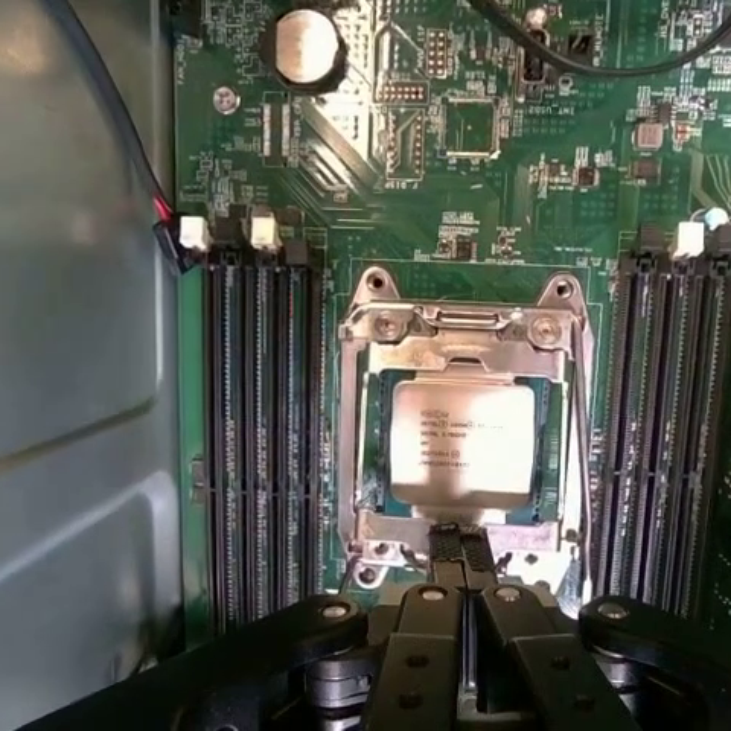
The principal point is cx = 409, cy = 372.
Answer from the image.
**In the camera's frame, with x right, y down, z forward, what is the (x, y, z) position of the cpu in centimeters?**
(1.5, 2.1, 17.8)

